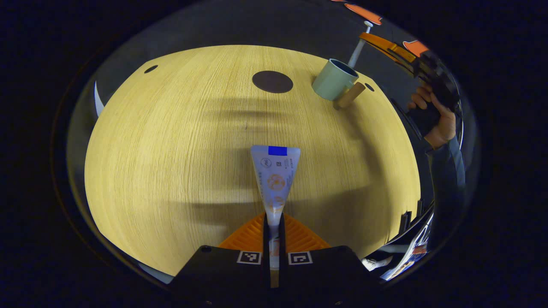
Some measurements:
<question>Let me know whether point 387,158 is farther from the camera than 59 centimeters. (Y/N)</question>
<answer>N.</answer>
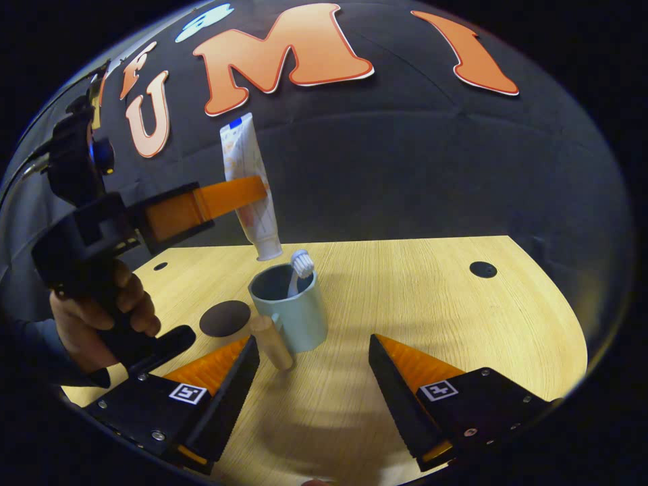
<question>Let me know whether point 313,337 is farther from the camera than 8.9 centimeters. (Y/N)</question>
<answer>Y.</answer>
